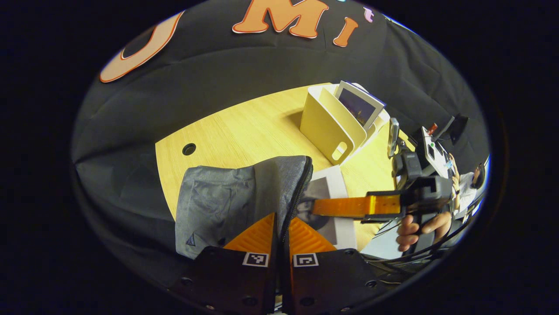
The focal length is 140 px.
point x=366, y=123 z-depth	0.376m
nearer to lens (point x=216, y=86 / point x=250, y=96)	Point x=216, y=86
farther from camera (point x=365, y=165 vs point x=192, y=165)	Point x=365, y=165
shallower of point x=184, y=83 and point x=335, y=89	Point x=184, y=83
